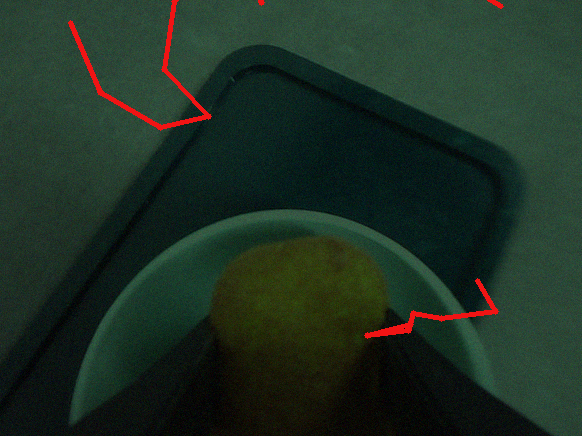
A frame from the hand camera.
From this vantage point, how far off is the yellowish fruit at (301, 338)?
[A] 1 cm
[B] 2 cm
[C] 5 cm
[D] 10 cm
D
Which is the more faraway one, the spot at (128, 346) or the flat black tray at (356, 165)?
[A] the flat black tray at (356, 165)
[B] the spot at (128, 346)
A
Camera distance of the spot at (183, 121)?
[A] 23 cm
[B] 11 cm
A
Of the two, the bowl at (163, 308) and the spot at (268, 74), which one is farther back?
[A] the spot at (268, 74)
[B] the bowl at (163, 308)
A
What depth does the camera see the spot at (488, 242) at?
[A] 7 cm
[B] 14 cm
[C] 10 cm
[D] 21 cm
D
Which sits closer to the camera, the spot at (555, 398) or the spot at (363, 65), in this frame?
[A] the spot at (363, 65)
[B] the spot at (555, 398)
B
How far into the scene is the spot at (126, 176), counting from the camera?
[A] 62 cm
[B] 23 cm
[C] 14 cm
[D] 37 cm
B
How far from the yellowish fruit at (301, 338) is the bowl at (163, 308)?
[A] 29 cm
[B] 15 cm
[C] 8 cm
C
